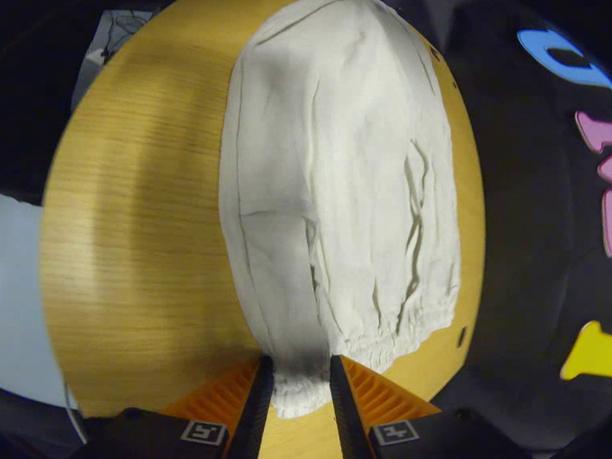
### Tell me if the trousers at (337, 179) is farther away than the spot at pixel (213, 181).
yes

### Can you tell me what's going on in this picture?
A gripper with black and orange fingers is at the gathered edge of a folded white garment on a wooden surface.

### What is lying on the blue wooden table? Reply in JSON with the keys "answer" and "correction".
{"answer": "a folded white garment", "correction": "the wooden table is light brown, not blue"}

### Can you tell how far the spot at pixel (226, 265) is from the camera in centimeters? A rough figure will do. Say it as you would aloud.
eleven centimetres

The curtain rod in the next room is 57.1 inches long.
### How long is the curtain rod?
The curtain rod is 57.1 inches long.

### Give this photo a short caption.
Gripper at folded white clothing

